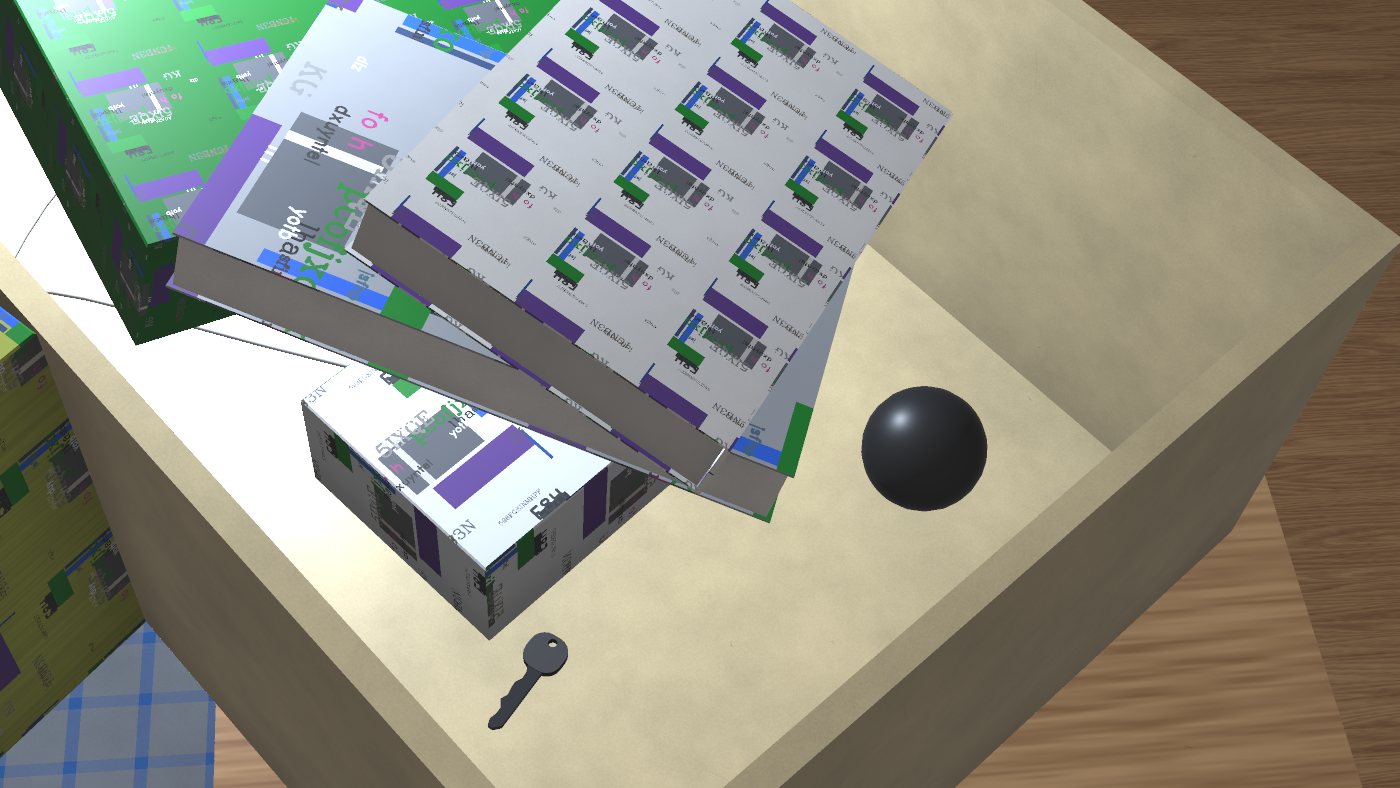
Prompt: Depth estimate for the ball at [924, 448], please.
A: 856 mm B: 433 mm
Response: A

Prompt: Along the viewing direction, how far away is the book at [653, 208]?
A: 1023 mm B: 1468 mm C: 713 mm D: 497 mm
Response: C

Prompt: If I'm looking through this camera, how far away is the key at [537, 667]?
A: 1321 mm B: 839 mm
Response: B

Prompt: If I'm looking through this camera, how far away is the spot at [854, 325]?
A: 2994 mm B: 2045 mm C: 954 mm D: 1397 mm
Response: C

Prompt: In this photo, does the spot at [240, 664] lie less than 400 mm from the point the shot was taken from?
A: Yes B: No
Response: B

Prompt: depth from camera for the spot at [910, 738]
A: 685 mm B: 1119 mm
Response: A

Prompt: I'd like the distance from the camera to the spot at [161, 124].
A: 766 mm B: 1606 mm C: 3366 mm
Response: A

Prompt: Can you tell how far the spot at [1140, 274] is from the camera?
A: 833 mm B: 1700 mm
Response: A

